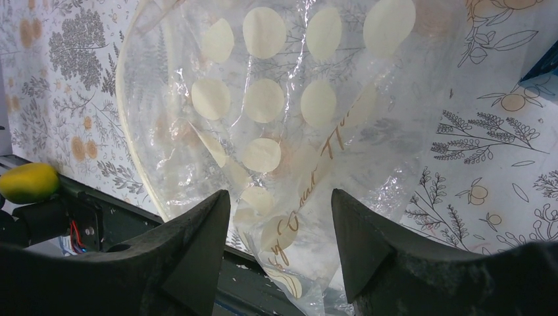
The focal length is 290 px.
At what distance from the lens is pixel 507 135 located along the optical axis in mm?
177

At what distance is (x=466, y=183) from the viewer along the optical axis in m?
0.19

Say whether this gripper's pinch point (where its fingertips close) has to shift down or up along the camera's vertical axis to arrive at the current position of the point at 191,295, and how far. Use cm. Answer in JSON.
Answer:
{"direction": "down", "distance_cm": 2.4}

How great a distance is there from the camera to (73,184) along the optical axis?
470 millimetres

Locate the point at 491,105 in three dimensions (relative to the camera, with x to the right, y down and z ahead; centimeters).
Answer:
(13.4, -3.6, 17.9)

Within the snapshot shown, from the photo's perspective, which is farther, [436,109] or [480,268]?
[436,109]

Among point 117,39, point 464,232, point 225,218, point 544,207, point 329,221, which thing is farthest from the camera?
point 117,39

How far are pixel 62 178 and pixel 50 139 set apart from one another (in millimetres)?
69

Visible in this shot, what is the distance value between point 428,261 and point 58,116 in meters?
0.57

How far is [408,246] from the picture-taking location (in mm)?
75

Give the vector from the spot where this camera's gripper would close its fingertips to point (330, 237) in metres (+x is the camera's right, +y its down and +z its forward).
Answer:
(0.044, 0.049, 0.101)

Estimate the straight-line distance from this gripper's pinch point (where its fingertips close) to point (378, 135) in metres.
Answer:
0.11

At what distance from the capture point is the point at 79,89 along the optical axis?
41.3cm

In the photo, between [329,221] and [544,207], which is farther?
[329,221]

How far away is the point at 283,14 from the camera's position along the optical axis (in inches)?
7.10

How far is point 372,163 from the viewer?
0.22 meters

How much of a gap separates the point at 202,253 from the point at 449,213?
0.585 feet

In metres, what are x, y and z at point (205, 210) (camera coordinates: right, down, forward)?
(-0.030, 0.019, 0.111)

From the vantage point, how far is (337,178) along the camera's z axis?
0.783ft

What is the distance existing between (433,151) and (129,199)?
0.38 m

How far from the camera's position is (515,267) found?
3.6cm

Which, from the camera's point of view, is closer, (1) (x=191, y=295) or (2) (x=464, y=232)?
(1) (x=191, y=295)

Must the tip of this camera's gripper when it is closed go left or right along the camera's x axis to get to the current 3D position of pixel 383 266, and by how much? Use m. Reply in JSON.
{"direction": "right", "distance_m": 0.028}

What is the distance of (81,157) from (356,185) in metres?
0.43

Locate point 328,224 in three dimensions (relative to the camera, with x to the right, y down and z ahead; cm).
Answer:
(4.1, 5.6, 25.0)

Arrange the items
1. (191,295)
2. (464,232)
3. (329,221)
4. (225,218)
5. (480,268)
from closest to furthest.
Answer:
1. (480,268)
2. (191,295)
3. (225,218)
4. (464,232)
5. (329,221)

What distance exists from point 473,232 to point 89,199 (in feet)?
1.66
